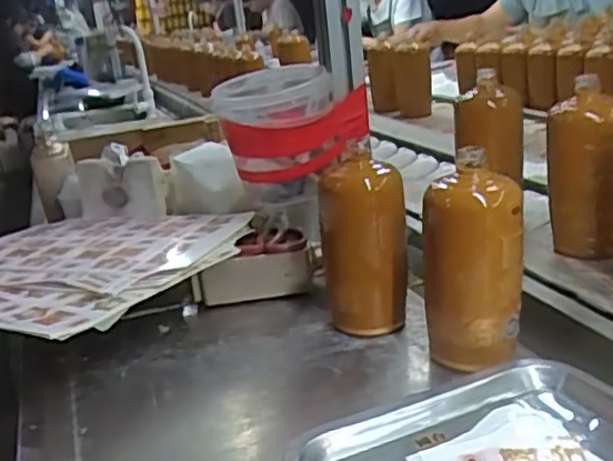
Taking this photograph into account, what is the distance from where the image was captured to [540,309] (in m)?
0.640

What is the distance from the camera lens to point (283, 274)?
802 millimetres

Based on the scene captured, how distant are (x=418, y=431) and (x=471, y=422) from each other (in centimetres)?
4.5

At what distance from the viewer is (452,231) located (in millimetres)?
610

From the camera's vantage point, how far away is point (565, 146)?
786 mm

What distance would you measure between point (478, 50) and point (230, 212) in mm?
1354

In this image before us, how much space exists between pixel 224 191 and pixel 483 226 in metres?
0.396

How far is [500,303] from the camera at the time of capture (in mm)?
600

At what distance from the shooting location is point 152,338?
2.419ft

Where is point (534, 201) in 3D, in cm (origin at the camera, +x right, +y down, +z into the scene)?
(31.1, -3.9, 93.8)

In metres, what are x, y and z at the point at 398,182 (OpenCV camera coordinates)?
(0.093, -0.048, 0.699)

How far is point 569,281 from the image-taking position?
2.323 ft

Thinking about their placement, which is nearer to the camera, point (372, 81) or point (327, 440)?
point (327, 440)

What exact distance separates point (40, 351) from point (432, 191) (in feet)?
1.380

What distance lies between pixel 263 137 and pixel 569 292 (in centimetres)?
35.5

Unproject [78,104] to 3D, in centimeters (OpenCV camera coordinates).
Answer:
(-92.5, -50.9, 279.3)

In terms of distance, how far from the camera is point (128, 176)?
90.2 centimetres

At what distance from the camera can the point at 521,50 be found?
1.797m

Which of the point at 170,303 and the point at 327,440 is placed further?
the point at 170,303

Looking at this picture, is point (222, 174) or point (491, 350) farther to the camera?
point (222, 174)

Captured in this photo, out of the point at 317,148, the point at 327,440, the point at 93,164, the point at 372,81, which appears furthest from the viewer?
the point at 372,81

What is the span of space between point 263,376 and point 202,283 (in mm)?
179

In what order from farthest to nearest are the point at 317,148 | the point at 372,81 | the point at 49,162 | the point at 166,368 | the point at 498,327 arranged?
the point at 372,81, the point at 49,162, the point at 317,148, the point at 166,368, the point at 498,327
